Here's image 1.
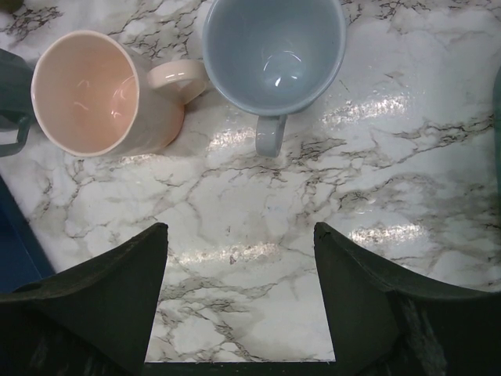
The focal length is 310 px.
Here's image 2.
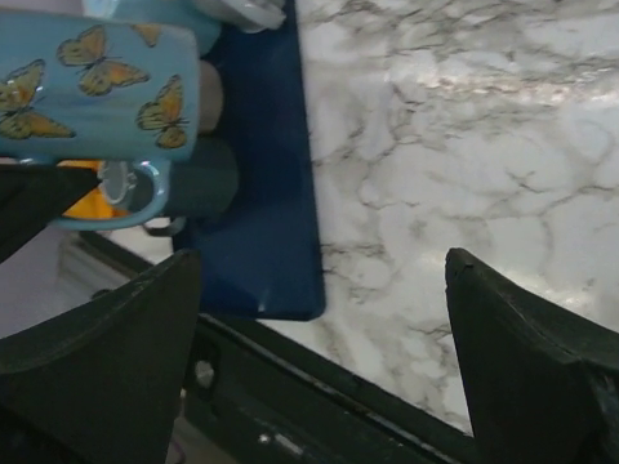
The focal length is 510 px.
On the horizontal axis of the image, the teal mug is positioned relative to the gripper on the left.
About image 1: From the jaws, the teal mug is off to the left as seen in the photo.
